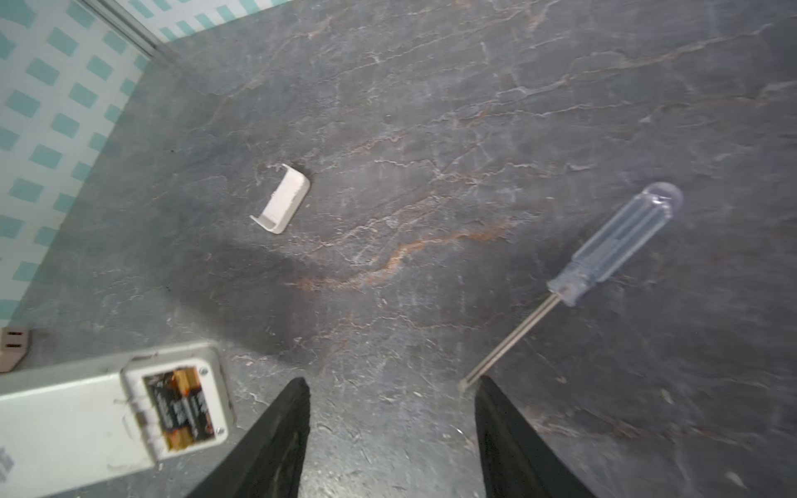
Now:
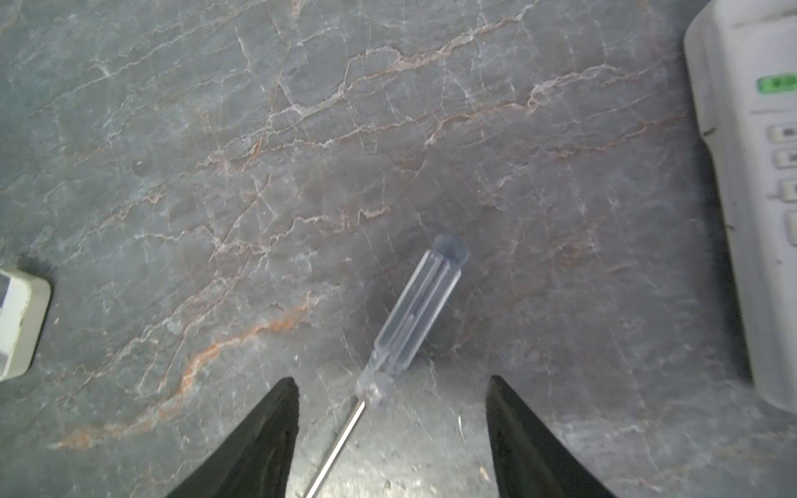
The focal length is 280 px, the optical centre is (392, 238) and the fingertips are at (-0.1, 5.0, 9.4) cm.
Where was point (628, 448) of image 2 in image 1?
out of view
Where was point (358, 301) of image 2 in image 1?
[554, 230]
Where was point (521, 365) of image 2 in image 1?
[725, 311]
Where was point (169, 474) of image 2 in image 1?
[365, 323]
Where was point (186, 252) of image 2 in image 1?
[411, 175]
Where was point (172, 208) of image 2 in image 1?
[407, 146]
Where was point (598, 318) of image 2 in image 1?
out of view
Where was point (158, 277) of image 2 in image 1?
[386, 189]
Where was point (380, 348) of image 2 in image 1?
[578, 261]
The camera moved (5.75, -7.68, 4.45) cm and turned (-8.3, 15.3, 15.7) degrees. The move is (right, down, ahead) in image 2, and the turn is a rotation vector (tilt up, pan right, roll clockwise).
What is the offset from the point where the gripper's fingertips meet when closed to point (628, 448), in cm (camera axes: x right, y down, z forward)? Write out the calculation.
Match in image 1: out of view, so can't triangulate
Estimated depth ≈ 10.8 cm
Right of the camera ≈ 9.2 cm
Down from the camera ≈ 7.6 cm
Offset = (right, down, depth) − fingertips = (9.2, 7.6, 10.8) − (-0.1, 5.0, 9.4) = (9.3, 2.6, 1.4) cm
Between the fingers? no
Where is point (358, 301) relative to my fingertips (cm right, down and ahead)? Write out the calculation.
Match in image 1: (554, 230)
Lens distortion: small
With the camera's turn undone = (554, 230) rotated by (8.3, -15.3, -15.7) degrees = (456, 162)
Parallax in y = 162 − 301 = -139 px
Pixels from centre = 162 − 238 = -76 px
Depth = (focal length × move down − pixels from centre × move ahead) / parallax = (280 × (-7.68) − (-76) × 4.45) / (-139) = (-2150.4 − (-338.2)) / (-139) = -1812.2 / (-139) = 13.0 cm
Right of the camera = (x − centre x) × depth / focal length = (358 − 392) × 13.0 / 280 = -1.6 cm
Down from the camera = (y − centre y) × depth / focal length = (301 − 238) × 13.0 / 280 = 2.9 cm
Offset = (right, down, depth) − fingertips = (-1.6, 2.9, 13.0) − (-0.1, 5.0, 9.4) = (-1.5, -2.1, 3.6) cm
Between the fingers? no
